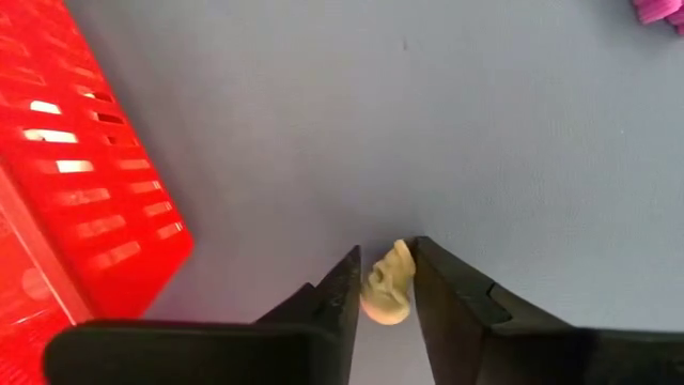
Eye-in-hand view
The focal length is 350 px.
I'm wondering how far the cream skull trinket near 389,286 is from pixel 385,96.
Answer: My estimate is 2.1 inches.
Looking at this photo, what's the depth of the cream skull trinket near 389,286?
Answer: That's 3.6 inches.
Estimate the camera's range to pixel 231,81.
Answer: That's 4.0 inches.
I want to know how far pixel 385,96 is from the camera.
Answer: It's 3.9 inches away.
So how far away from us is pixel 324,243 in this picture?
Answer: 4.3 inches from the camera.
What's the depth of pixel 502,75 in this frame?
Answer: Close to 3.7 inches.
